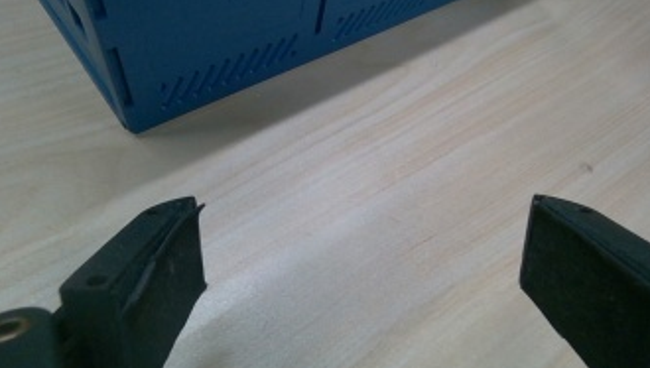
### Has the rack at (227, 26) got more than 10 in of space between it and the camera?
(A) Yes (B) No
B

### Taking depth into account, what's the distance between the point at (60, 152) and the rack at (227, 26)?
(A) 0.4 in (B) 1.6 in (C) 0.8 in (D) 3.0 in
D

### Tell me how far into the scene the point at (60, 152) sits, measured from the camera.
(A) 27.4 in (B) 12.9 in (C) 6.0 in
C

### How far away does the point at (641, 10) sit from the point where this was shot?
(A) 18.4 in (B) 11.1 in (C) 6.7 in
B

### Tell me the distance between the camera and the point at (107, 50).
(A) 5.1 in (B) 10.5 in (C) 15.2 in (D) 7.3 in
A

